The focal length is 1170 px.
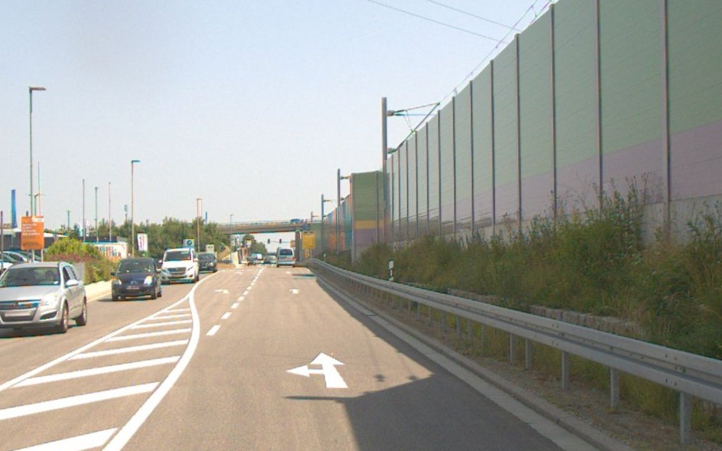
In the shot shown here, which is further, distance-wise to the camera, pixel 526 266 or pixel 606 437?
pixel 526 266

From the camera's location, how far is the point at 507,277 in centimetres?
2201

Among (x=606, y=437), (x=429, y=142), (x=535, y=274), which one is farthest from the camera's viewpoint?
(x=429, y=142)

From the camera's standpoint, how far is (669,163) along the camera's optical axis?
19.0 m

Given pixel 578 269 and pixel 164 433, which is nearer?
pixel 164 433

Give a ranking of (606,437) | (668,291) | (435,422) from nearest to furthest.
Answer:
(606,437) → (435,422) → (668,291)

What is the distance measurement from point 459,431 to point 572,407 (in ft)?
5.42

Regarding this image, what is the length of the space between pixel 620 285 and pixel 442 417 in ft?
24.2

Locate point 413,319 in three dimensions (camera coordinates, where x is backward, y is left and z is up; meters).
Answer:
(-27.58, -1.24, -2.10)

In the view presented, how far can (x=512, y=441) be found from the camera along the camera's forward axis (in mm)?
9800

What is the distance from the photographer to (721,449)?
9.08 m

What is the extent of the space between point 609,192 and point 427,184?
1054 inches

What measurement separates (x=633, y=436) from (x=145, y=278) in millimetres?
36753

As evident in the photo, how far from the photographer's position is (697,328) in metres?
13.2

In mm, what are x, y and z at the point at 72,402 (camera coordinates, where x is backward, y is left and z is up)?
(-12191, 3035, -1778)

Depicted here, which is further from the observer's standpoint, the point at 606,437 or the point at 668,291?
the point at 668,291

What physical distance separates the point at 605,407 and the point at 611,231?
7408 mm

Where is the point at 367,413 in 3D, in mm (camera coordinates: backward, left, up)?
(-11453, -66, -1752)

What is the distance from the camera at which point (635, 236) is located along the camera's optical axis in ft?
66.1

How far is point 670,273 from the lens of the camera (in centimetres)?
1467

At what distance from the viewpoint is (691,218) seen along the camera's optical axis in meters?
15.4

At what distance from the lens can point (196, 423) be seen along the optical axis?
1059 cm

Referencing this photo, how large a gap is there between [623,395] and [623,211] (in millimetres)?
9018
